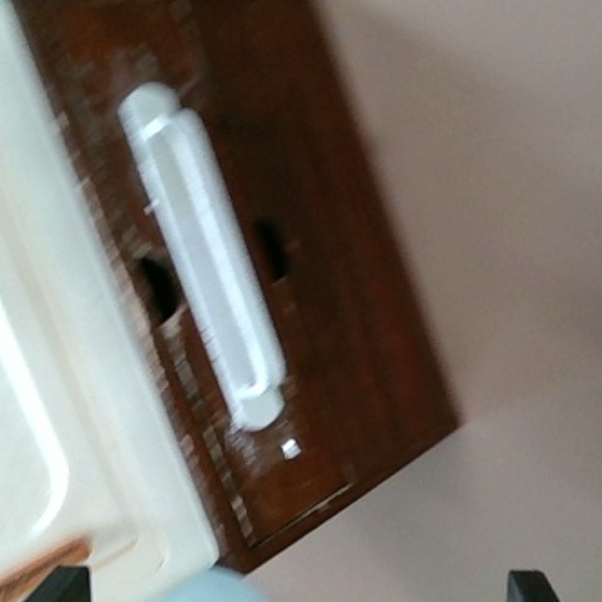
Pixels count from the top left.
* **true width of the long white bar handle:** 4.3 centimetres
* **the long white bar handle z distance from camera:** 41.3 centimetres
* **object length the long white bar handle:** 21.1 centimetres
